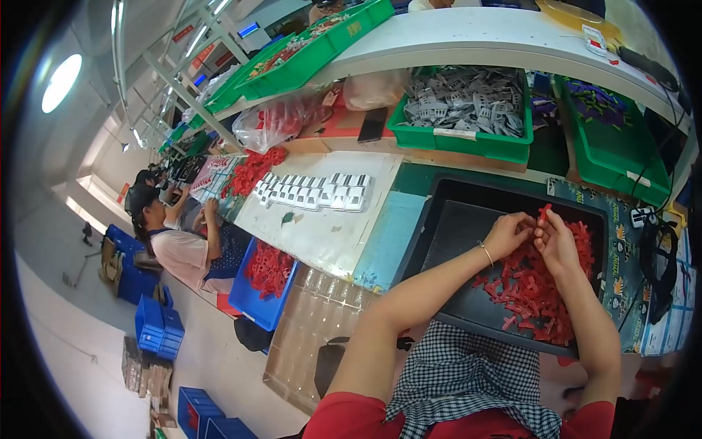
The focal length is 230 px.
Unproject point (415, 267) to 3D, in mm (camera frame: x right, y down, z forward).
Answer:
(132, 126, 523)

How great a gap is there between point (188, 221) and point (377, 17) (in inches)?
77.98

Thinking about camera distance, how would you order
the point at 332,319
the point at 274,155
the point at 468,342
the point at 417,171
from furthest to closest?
the point at 274,155 → the point at 332,319 → the point at 417,171 → the point at 468,342

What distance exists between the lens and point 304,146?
3.071 feet

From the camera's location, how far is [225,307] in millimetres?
1103

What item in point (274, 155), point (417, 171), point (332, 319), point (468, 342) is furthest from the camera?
point (274, 155)

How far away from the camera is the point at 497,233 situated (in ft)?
1.199

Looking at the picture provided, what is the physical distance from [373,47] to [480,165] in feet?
1.378

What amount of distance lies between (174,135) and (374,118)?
2.074 m

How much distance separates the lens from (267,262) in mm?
1027

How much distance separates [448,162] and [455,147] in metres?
0.127

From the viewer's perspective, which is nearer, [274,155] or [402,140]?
[402,140]

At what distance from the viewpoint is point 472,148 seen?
46.4cm

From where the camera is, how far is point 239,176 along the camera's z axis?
1017mm

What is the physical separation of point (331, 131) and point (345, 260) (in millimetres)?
463

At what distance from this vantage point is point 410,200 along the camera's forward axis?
1.977ft

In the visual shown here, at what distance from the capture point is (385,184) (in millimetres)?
664

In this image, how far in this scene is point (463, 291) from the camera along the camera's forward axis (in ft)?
1.449

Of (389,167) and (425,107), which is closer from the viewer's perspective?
(425,107)

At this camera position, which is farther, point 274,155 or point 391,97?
point 274,155

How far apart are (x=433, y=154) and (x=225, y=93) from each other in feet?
2.806

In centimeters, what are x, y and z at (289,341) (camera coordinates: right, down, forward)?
(-28.8, 51.1, 77.9)

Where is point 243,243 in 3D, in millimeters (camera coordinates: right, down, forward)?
(-666, 160, 1157)
